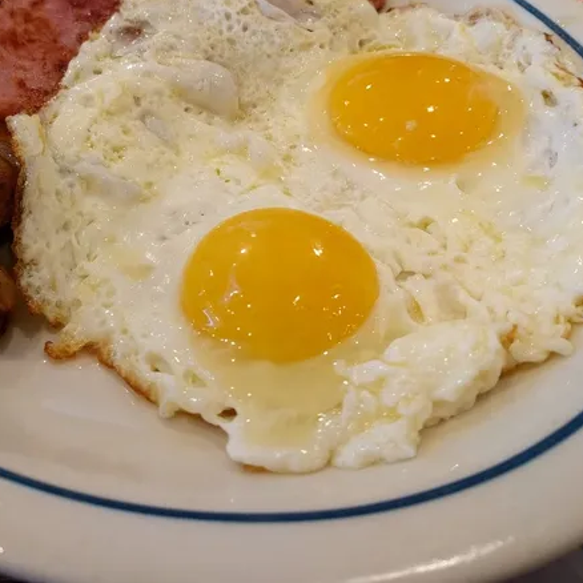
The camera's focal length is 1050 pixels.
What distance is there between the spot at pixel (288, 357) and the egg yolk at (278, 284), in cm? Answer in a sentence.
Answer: Between the spot at pixel (288, 357) and the egg yolk at (278, 284), the distance is 1.9 centimetres.
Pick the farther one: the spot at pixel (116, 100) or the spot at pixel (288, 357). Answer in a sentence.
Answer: From the camera's viewpoint, the farther of the spot at pixel (116, 100) and the spot at pixel (288, 357) is the spot at pixel (116, 100).
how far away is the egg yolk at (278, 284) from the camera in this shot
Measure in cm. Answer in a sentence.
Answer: From the lens, the egg yolk at (278, 284) is about 26.6 centimetres away.
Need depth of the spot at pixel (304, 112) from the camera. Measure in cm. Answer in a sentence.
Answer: Relative to the camera, the spot at pixel (304, 112) sits at a depth of 31.6 centimetres.
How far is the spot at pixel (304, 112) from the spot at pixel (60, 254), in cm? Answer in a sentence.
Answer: The distance separating the spot at pixel (304, 112) and the spot at pixel (60, 254) is roughly 8.6 centimetres.
